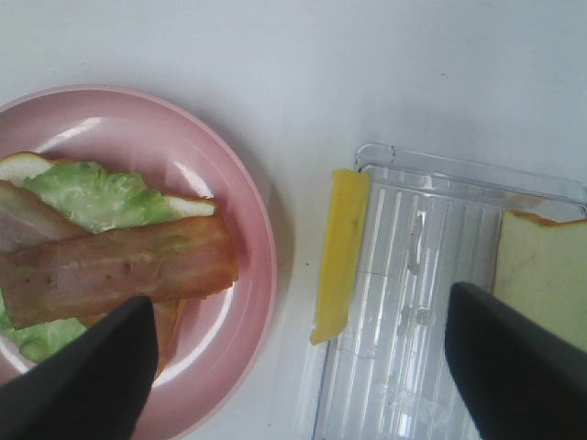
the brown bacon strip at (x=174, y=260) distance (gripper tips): 14.9 cm.
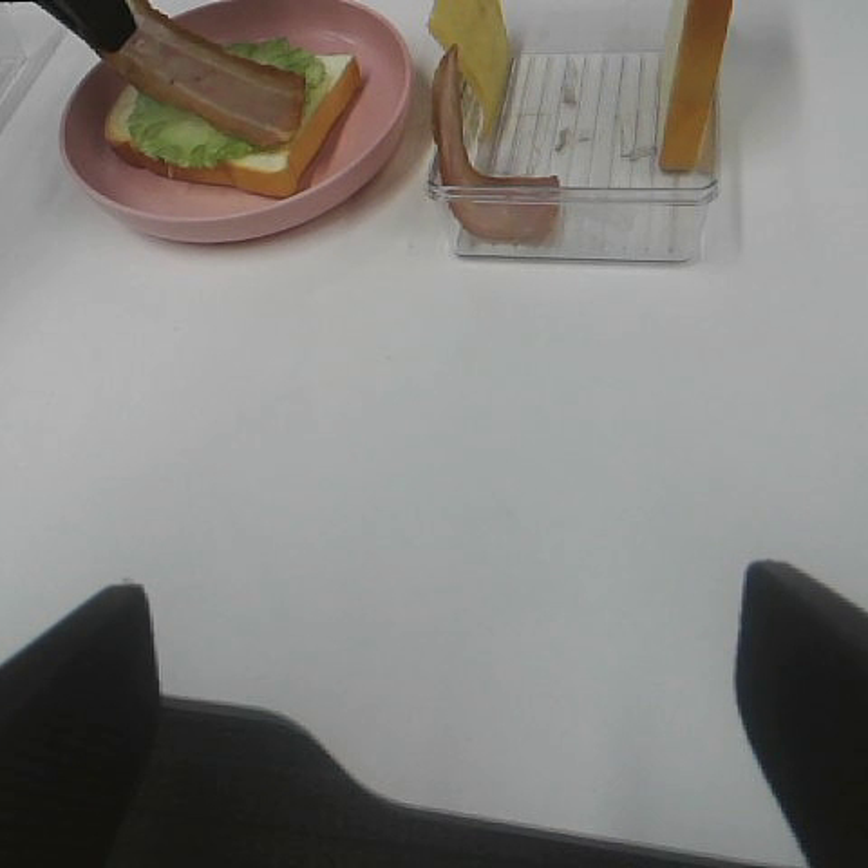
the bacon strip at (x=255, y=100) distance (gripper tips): 44.0 cm.
